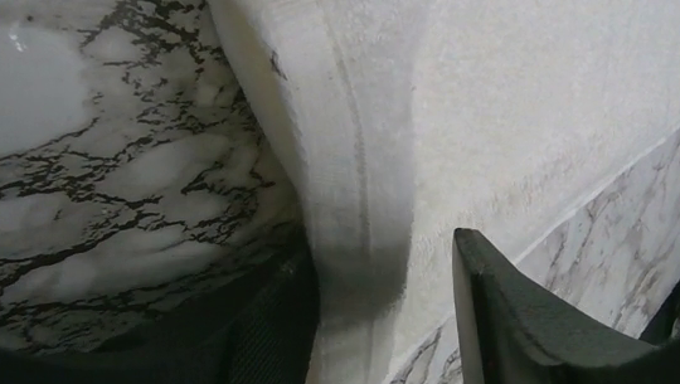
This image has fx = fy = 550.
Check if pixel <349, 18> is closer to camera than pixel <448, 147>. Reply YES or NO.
YES
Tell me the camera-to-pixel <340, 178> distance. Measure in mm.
Approx. 128mm
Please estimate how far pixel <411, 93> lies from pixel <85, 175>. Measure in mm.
Approx. 79mm
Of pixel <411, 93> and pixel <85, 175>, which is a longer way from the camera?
Pixel <411, 93>
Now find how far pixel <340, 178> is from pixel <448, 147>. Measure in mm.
Approx. 52mm
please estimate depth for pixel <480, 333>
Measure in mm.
Approx. 108mm
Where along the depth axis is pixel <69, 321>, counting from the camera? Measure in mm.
Approx. 116mm
